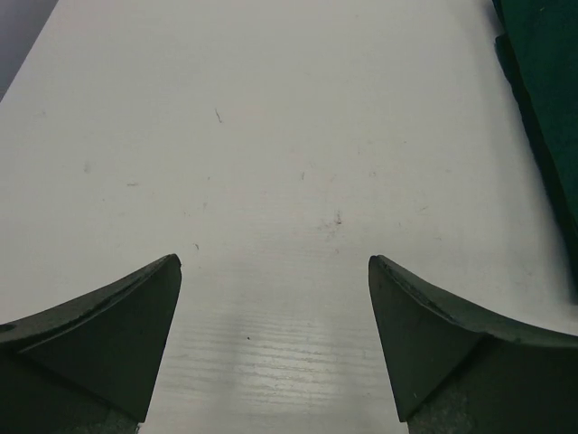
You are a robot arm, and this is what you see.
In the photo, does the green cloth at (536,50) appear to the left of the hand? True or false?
False.
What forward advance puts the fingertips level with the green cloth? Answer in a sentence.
Only counting the approach direction, the green cloth is forward of the fingertip plane by 201 millimetres.
